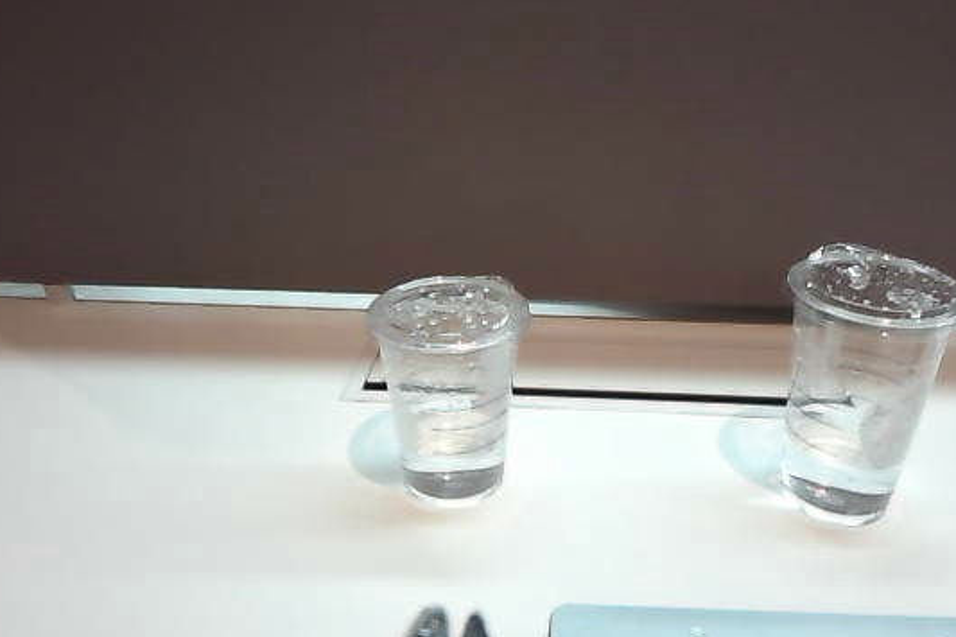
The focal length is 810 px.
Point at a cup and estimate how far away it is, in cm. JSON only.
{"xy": [879, 314], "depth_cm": 42.5}
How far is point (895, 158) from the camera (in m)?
0.650
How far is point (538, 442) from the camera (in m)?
0.567
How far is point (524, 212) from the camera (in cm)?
69.0
